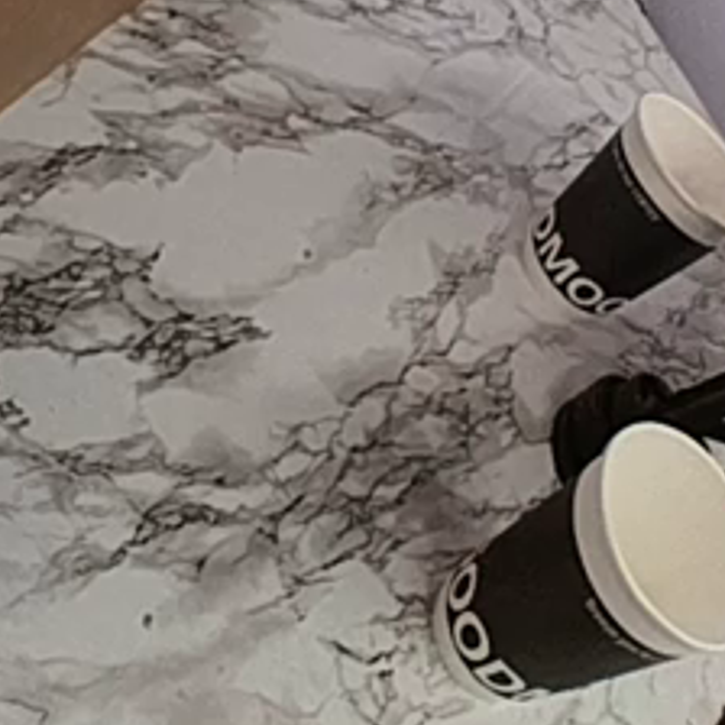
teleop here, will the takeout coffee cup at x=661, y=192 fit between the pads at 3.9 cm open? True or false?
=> false
